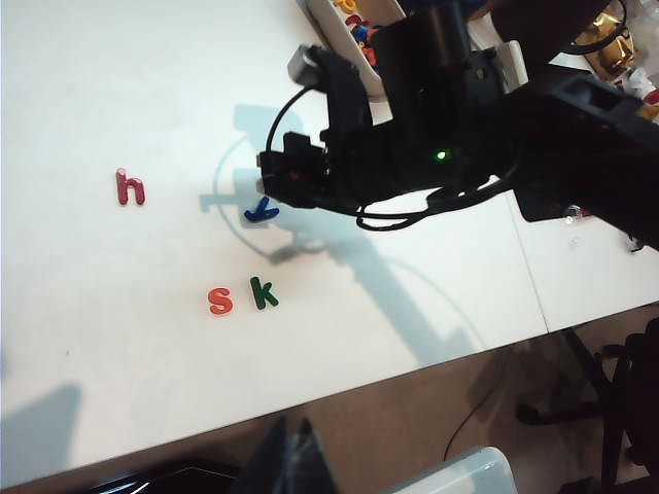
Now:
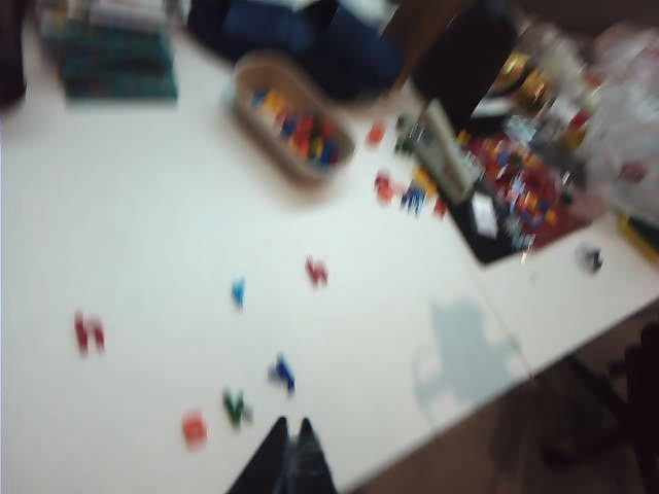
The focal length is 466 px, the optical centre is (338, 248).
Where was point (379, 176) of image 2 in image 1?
hidden
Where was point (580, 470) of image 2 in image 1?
[548, 431]
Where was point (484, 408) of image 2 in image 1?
[473, 355]
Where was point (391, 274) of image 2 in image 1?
hidden
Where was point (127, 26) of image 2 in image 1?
out of view
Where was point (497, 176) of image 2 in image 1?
hidden
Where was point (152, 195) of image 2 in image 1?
[213, 69]
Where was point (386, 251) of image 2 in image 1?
hidden
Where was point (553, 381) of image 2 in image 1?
[545, 346]
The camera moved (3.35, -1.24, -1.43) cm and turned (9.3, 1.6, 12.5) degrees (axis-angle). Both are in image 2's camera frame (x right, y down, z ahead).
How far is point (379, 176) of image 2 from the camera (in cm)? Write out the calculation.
Match in image 1: hidden, so can't triangulate
Estimated depth ≈ 71.3 cm
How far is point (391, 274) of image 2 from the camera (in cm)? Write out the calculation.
Match in image 1: hidden, so can't triangulate
Estimated depth ≈ 63.0 cm
